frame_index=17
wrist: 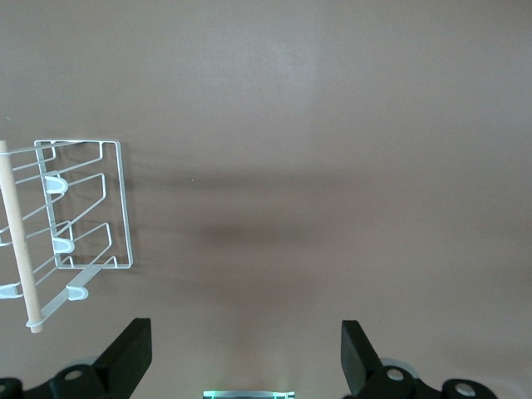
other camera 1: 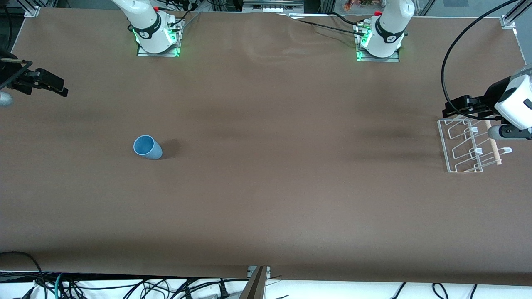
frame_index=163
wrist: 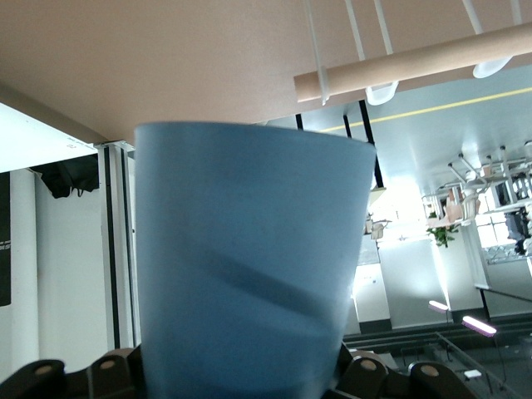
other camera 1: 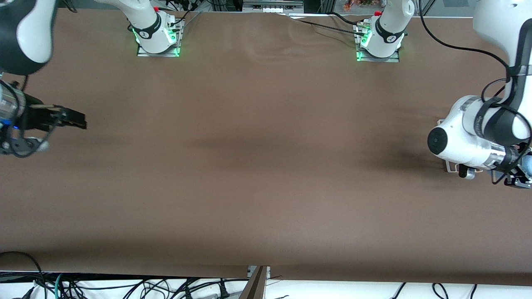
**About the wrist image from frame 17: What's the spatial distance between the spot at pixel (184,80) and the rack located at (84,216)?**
roughly 0.29 m

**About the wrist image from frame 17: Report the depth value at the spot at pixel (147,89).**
roughly 0.50 m

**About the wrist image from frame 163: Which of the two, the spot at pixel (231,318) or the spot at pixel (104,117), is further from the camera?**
the spot at pixel (104,117)

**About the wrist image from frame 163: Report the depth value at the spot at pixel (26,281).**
roughly 1.85 m

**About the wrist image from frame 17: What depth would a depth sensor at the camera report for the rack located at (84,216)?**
roughly 0.56 m

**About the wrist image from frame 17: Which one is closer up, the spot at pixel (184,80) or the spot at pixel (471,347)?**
the spot at pixel (184,80)

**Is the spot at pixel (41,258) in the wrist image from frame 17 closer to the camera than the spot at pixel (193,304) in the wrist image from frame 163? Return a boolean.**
false

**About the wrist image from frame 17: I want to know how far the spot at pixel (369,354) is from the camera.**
roughly 0.12 m

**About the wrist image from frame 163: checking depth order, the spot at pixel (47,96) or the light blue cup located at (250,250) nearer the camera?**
the light blue cup located at (250,250)

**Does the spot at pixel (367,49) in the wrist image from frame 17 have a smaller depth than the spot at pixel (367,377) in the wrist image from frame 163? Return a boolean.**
false

